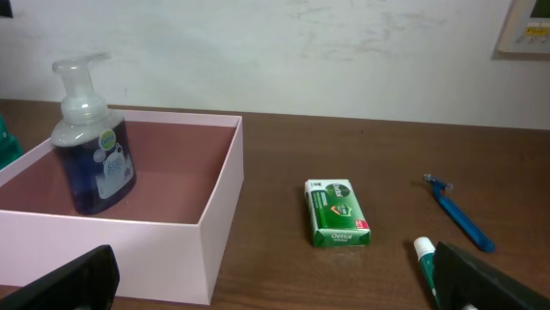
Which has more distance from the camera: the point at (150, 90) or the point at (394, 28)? point at (150, 90)
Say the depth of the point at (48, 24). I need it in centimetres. 57.4
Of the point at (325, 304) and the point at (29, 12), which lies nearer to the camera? point at (325, 304)
